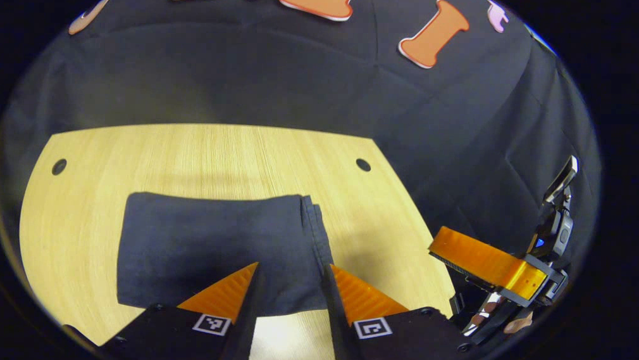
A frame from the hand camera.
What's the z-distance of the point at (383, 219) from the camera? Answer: 19 in.
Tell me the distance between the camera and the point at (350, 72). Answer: 16 in.
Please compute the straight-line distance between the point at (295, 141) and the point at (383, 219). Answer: 13 in.
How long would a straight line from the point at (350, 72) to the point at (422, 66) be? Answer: 8 in.
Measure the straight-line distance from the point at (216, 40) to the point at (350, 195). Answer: 20 in.
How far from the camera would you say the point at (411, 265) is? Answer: 17 in.
